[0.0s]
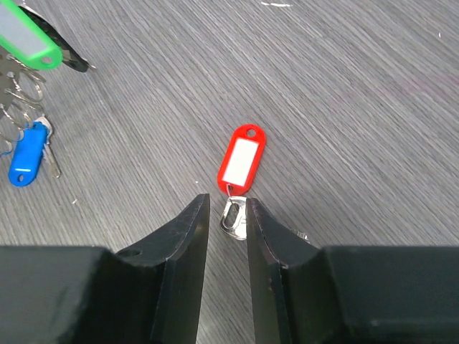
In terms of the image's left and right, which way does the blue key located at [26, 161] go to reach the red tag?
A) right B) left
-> A
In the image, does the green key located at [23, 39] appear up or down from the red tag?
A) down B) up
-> B
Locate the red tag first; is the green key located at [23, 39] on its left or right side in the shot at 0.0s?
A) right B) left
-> B
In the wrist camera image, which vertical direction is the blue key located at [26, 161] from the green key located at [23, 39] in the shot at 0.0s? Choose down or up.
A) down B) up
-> A
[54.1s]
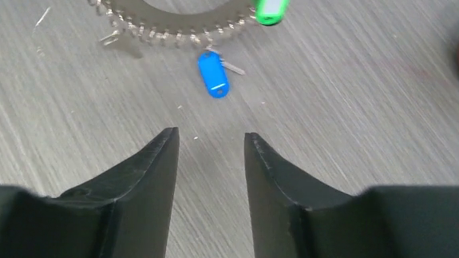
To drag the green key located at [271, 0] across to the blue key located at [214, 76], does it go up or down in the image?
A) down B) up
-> A
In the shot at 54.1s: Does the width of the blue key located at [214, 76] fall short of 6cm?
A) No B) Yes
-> B
